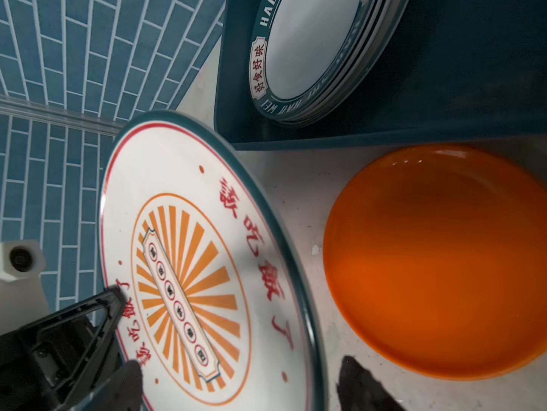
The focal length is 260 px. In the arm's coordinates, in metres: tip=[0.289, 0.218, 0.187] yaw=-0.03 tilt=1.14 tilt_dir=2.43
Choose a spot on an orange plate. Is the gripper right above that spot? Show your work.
Orange plate: at (453, 259)
Where the gripper would land: (256, 365)
Offset right in the image ≈ 0.013 m
Offset up in the image ≈ 0.039 m
Image right, in the arm's axes = (cos(yaw), sin(yaw)) = (cos(-0.03), sin(-0.03)) = (1.000, -0.030)
Image up, in the arm's axes = (-sin(yaw), cos(yaw)) = (0.030, 1.000)
Move = offset right · image right + offset up · image up = 0.013 · (1.000, -0.030) + 0.039 · (0.030, 1.000) = (0.014, 0.039) m
New position = tip + move = (0.289, 0.218) + (0.014, 0.039) = (0.303, 0.257) m
Length of the move = √(0.014² + 0.039²) = 0.041 m
Lined up (within 0.02 m)? 0.041 ≥ 0.02, so no
